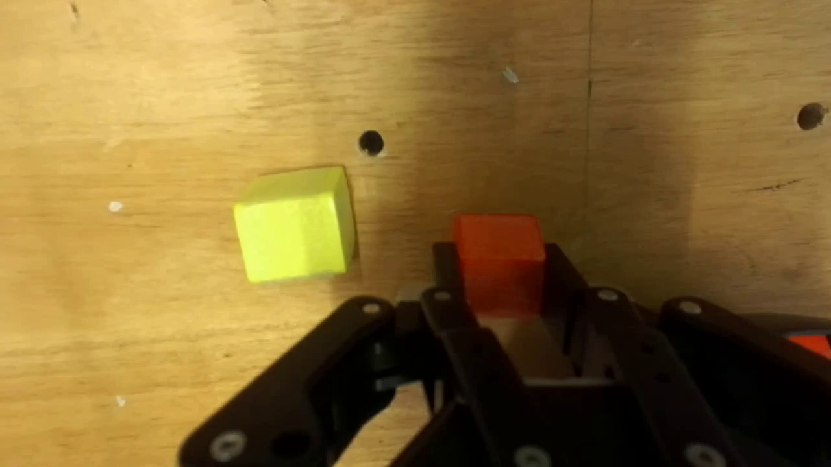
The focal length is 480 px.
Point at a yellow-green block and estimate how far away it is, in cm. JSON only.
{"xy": [293, 211], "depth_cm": 15.4}
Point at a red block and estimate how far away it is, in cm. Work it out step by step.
Location: (500, 245)
Edge pixels: (499, 215), (499, 316)
Size in the image = 316 - 215 = 101 px
Physical size: about 3.6 cm
Distance = focal length * physical size / size in the image = 480 * 3.6 / 101 = 17.1 cm
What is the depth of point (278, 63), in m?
0.169
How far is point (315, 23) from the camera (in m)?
0.165
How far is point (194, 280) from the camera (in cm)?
19.3
